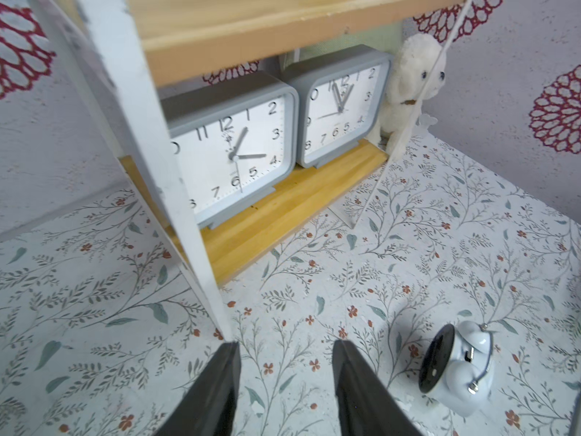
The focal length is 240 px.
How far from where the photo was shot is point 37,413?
0.273 m

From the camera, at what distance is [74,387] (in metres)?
0.289

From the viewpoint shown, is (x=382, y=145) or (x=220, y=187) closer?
(x=220, y=187)

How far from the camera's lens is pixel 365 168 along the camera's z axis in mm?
309

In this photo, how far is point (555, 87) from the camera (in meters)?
0.509

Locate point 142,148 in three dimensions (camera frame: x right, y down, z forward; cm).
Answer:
(-5.4, -2.4, 8.8)

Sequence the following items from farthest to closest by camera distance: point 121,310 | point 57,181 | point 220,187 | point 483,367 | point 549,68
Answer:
point 549,68 > point 57,181 > point 121,310 > point 483,367 > point 220,187

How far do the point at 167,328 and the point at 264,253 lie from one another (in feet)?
0.655

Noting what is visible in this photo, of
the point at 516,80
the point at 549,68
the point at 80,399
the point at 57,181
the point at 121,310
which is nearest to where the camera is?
the point at 80,399

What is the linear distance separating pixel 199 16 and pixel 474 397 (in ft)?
1.163

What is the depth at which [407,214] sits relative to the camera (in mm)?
495

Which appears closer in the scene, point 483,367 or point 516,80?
point 483,367

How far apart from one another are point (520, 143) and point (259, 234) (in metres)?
0.716

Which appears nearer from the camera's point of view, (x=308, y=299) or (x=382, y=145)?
(x=308, y=299)

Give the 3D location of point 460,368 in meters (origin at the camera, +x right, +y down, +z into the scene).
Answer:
(0.178, 0.147, 0.255)

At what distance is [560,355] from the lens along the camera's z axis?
0.365m

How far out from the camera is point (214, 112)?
0.603 feet

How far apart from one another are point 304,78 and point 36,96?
0.395m

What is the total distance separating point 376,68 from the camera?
0.898ft

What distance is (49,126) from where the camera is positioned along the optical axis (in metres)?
0.374

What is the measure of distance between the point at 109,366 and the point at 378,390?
367 mm

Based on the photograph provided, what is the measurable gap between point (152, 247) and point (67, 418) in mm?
207

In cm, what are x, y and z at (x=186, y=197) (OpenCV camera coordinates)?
(-5.1, -1.0, 11.9)
